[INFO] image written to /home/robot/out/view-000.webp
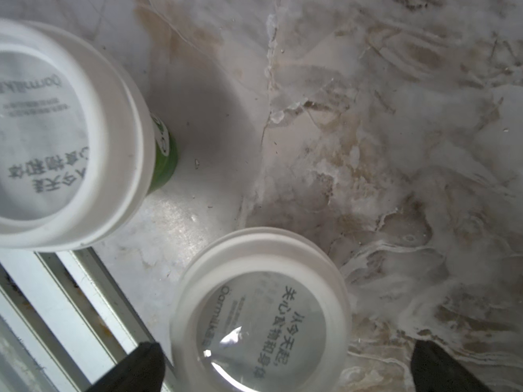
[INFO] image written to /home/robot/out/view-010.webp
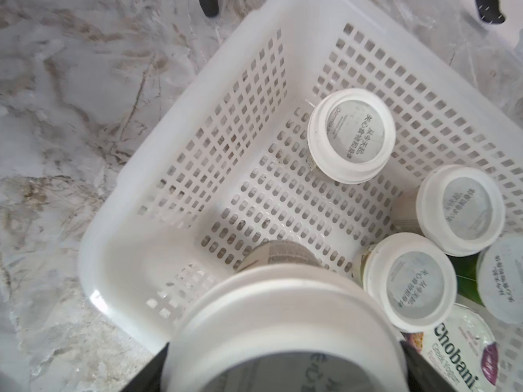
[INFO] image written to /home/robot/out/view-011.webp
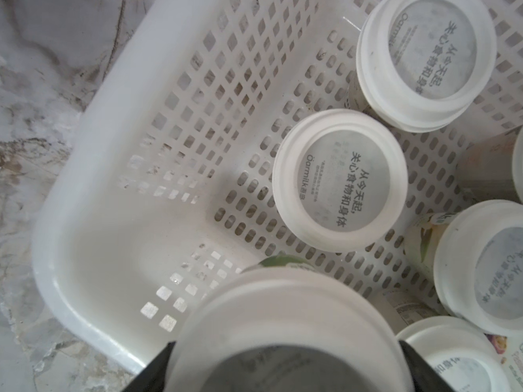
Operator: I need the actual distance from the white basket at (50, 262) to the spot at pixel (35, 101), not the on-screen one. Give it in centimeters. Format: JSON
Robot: {"estimate_cm": 16.6}
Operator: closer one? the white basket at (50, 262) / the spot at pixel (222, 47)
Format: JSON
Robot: {"estimate": "white basket at (50, 262)"}
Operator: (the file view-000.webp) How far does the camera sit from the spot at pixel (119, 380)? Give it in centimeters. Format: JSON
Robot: {"estimate_cm": 7.7}
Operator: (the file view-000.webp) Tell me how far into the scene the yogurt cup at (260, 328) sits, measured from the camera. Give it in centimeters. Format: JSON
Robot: {"estimate_cm": 10.7}
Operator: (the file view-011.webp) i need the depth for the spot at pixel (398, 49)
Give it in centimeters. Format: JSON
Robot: {"estimate_cm": 13.9}
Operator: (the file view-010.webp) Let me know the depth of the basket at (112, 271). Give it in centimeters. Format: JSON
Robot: {"estimate_cm": 16.7}
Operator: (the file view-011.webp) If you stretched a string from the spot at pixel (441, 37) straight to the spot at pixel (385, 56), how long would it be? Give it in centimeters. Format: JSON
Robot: {"estimate_cm": 3.9}
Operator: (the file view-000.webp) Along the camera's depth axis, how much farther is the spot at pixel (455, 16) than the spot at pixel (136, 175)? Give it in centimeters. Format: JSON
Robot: {"estimate_cm": 6.0}
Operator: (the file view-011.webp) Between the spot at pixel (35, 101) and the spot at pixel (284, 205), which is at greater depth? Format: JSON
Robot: {"estimate": "spot at pixel (35, 101)"}
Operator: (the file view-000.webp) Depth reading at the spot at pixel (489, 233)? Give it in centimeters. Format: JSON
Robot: {"estimate_cm": 16.8}
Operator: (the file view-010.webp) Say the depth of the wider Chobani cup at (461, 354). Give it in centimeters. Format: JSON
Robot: {"estimate_cm": 20.8}
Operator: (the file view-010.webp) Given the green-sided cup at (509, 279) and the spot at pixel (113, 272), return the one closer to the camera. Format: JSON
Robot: {"estimate": "spot at pixel (113, 272)"}
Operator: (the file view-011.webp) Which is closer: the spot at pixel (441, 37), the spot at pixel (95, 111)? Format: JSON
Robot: {"estimate": "spot at pixel (95, 111)"}
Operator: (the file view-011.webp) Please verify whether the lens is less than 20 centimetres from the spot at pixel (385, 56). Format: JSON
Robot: {"estimate": true}
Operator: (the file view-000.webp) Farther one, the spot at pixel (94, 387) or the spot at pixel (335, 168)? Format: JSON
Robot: {"estimate": "spot at pixel (335, 168)"}
